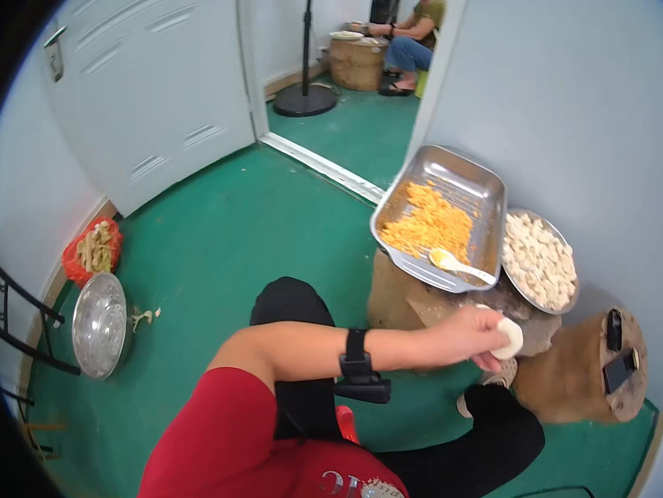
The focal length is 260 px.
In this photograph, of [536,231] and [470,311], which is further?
[536,231]

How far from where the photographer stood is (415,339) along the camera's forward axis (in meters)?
0.246

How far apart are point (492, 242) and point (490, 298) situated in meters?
0.115

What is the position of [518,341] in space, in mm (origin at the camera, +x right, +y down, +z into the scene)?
(219, 112, 230)

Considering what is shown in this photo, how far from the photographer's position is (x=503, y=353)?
9.18 inches

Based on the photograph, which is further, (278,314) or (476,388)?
(476,388)

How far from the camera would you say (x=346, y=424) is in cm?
56.6

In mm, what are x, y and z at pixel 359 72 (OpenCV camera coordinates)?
(164, -1322, 1582)

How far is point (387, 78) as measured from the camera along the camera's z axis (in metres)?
1.933

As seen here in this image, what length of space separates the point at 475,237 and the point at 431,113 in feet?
1.102

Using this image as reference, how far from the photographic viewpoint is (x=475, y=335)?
0.766 feet

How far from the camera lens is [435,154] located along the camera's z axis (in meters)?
0.577

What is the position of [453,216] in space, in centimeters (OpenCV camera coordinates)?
(25.3, -6.9, 48.8)

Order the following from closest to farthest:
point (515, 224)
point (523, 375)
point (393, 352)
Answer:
1. point (393, 352)
2. point (515, 224)
3. point (523, 375)

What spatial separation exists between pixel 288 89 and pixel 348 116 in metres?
0.500

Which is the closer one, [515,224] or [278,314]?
[278,314]

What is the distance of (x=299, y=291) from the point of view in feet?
1.263

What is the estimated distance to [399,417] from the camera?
2.197 feet

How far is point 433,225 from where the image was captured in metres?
0.484

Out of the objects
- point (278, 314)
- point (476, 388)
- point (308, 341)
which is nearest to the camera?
point (308, 341)

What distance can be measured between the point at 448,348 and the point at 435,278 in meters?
0.151

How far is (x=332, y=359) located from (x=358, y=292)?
0.590 meters

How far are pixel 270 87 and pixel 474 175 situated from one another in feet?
5.186
